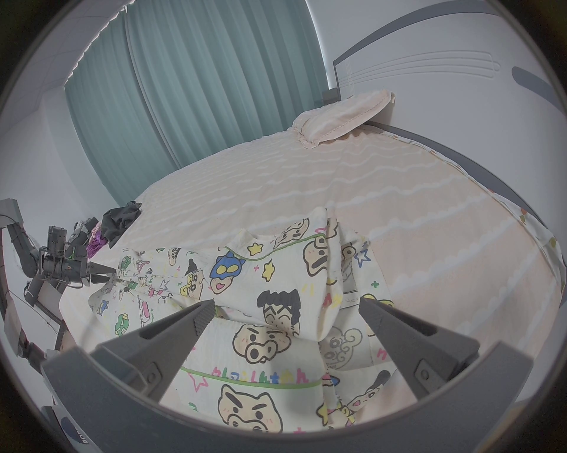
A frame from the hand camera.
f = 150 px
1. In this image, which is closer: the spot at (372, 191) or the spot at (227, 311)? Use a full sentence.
Of the spot at (372, 191) and the spot at (227, 311), the one in front from the camera's view is the spot at (227, 311).
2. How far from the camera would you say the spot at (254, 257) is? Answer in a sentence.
The distance from the camera to the spot at (254, 257) comes out to 18.9 cm.
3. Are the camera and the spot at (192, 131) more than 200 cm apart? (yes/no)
No.
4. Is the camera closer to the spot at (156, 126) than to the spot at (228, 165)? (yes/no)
No.
